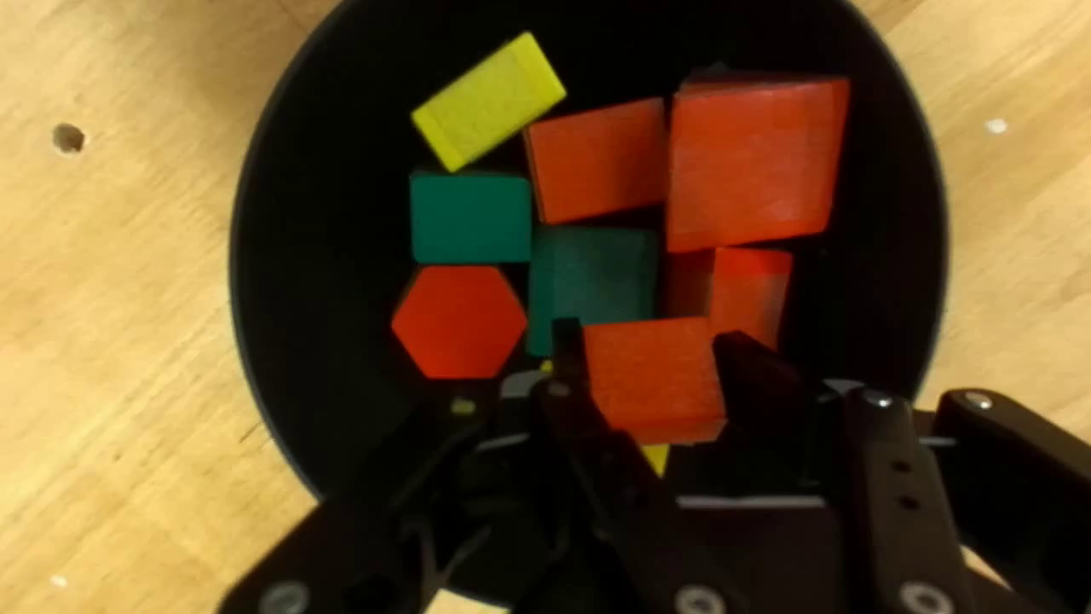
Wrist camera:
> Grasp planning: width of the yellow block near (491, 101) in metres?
Roughly 0.019m.
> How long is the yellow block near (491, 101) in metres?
Roughly 0.037m.
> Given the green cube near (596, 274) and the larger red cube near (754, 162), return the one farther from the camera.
The green cube.
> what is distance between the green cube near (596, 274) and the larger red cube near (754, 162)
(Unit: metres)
Roughly 0.053m.
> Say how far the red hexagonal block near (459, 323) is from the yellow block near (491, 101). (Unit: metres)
Roughly 0.062m.
